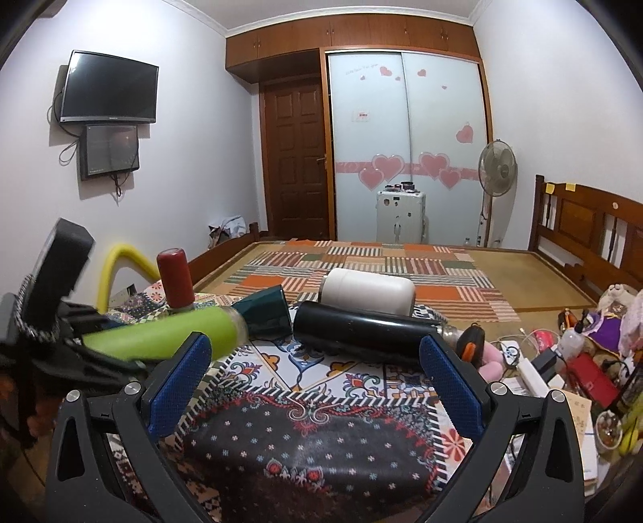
checking depth order, point (267, 165) or point (340, 436) nearer the camera?
(a) point (340, 436)
(b) point (267, 165)
a
How much distance separates the camera from point (326, 279)?
(a) 226 mm
(b) 628 mm
(c) 377 mm
c
What depth would a depth sensor at the camera report for point (202, 111)?
(a) 1690 mm
(b) 1072 mm
(c) 680 mm
(d) 2665 mm
a
Let me know the depth of point (270, 418).
(a) 26 mm
(b) 221 mm
(c) 109 mm
(d) 54 mm
b
Where along the depth axis is point (237, 141), counting from the camera?
(a) 752 mm
(b) 4109 mm
(c) 2333 mm
(d) 1325 mm
c
